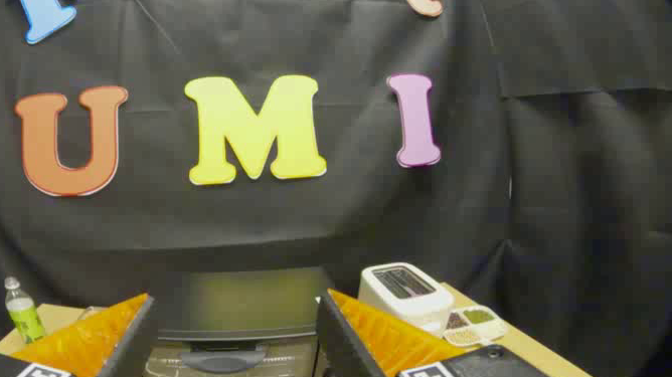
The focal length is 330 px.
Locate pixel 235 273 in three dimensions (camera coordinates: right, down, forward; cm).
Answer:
(-17.5, 18.1, 56.1)

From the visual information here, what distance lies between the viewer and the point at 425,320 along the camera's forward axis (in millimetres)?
493

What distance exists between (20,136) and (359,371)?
931 mm

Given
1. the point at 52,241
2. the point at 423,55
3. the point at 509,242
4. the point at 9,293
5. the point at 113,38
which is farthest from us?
the point at 509,242

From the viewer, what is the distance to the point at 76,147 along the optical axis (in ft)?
1.989

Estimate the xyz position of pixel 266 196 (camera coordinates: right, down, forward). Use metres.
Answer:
(-0.169, 0.023, 0.790)

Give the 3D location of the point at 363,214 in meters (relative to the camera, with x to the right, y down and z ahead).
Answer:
(0.076, 0.079, 0.879)

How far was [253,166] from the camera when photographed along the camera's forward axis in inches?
30.85

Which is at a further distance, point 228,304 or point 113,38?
point 113,38

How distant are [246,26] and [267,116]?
1.017 ft

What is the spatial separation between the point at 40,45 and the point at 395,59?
1.055m

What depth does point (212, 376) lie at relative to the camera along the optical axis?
0.362 metres

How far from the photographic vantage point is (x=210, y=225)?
28.88 inches

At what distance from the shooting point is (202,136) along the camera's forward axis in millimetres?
741

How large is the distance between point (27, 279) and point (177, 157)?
584 mm

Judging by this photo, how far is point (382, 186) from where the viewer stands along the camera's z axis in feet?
2.947

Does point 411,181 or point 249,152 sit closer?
point 249,152

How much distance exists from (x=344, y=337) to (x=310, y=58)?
88.5cm

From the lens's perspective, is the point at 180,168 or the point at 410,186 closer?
the point at 180,168

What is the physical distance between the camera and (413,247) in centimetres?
96.4

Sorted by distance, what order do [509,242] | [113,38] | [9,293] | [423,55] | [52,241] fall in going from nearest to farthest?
[9,293] < [52,241] < [113,38] < [423,55] < [509,242]

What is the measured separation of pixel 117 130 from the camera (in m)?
0.651

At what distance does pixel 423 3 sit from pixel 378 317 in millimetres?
1199
